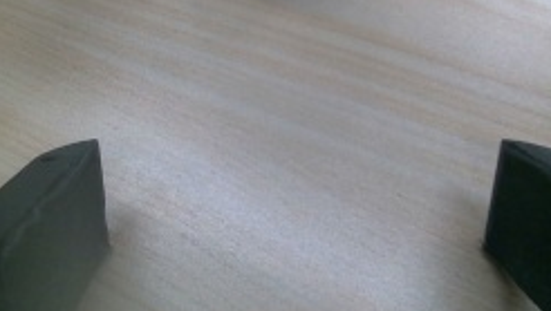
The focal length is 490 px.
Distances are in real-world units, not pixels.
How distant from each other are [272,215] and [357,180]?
0.021m

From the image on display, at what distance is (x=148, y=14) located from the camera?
0.132 metres

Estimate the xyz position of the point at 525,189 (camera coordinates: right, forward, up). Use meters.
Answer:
(0.042, 0.084, -0.006)

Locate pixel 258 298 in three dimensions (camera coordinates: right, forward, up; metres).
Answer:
(-0.004, 0.101, -0.029)

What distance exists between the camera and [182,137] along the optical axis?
0.116 m

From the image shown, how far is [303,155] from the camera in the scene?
0.378 ft

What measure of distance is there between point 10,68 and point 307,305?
0.095 m

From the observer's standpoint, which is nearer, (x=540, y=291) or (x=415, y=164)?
(x=540, y=291)

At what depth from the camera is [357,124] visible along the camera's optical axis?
11.9 cm

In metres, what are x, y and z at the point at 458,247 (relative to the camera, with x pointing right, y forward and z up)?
(0.039, 0.107, -0.020)

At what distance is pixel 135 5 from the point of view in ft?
0.437

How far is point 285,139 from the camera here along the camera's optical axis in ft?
0.383

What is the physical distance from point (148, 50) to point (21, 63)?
33 mm

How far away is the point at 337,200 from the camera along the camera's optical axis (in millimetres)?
111

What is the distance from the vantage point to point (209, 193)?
110mm

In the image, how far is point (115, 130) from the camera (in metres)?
0.116

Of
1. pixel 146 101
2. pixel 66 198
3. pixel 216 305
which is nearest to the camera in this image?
pixel 66 198

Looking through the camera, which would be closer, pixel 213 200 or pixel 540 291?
pixel 540 291

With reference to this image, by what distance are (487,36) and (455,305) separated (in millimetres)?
72

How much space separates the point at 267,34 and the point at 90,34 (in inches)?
1.88

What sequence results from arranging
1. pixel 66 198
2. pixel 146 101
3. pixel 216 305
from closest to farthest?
pixel 66 198 → pixel 216 305 → pixel 146 101

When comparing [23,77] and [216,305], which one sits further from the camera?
[23,77]
